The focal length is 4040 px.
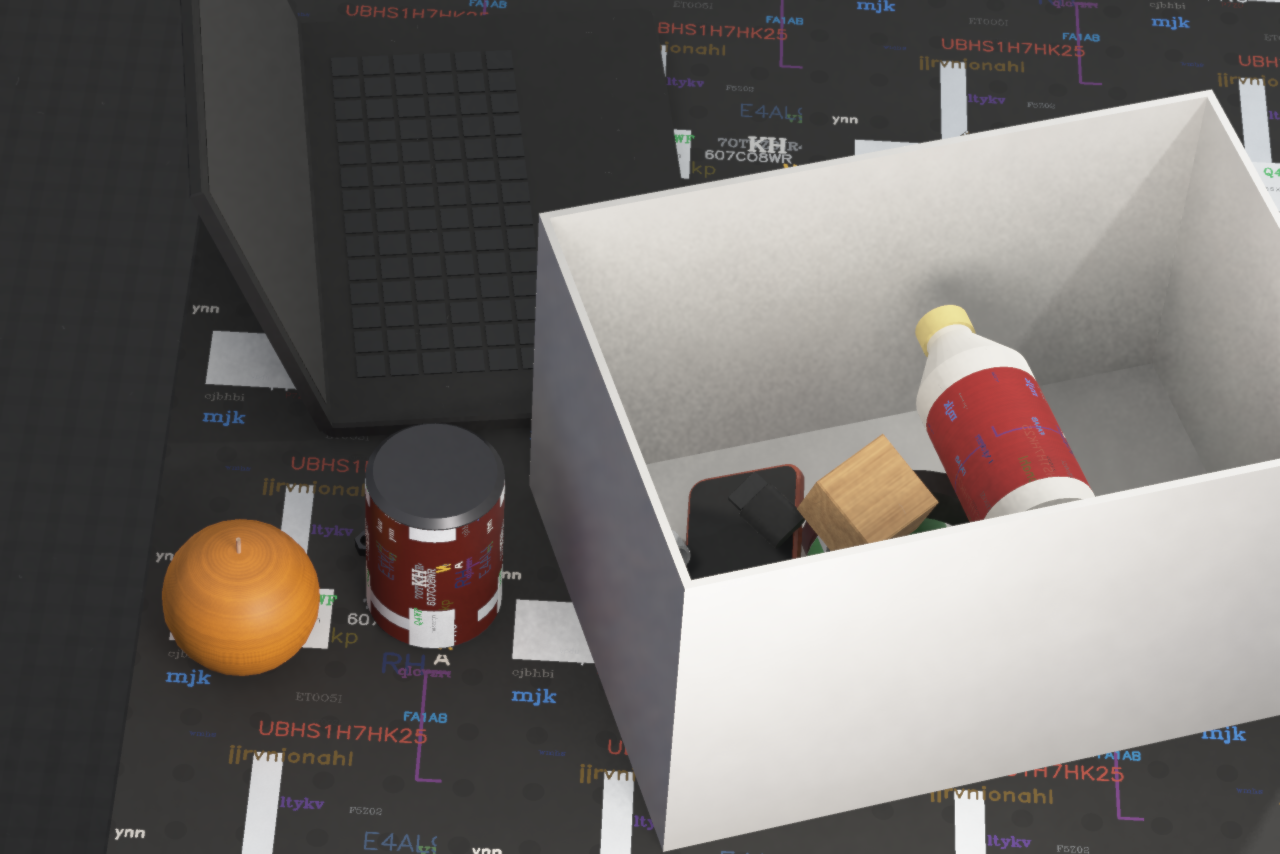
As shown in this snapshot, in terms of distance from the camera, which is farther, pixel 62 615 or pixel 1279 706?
pixel 62 615

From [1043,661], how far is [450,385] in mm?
412

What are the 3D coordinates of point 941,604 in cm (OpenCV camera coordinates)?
(15.1, 8.9, 202.6)

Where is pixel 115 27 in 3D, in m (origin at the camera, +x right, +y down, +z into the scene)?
(-0.497, -0.379, 3.831)

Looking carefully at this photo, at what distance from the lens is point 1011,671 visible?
208.9 cm

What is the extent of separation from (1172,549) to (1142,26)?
0.594 m

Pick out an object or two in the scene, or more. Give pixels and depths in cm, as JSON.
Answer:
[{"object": "can", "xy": [434, 535], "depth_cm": 212.3}, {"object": "block", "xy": [867, 499], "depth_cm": 208.0}]

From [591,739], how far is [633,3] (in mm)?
577

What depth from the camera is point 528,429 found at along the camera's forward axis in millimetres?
2308

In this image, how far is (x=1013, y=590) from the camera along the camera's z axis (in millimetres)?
2036

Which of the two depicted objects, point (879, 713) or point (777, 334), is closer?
point (879, 713)

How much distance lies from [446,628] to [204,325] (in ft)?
0.915

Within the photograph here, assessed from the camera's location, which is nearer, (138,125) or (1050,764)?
(1050,764)

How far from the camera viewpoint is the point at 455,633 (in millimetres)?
2189

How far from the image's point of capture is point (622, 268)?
2.160 metres

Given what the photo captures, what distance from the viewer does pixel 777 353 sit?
2.251 m

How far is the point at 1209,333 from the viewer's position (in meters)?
2.259

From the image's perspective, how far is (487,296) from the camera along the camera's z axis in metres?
2.357
